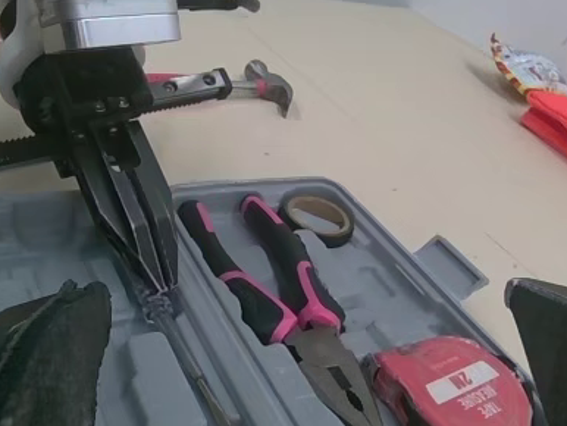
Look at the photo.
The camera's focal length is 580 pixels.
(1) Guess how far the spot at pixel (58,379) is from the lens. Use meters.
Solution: 0.072
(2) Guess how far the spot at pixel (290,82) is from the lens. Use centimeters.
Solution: 54.5
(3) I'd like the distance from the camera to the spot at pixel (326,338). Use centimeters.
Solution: 24.9
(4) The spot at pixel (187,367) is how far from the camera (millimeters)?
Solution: 220
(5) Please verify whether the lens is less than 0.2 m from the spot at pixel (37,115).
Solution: no
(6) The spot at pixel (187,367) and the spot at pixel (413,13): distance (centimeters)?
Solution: 83.0
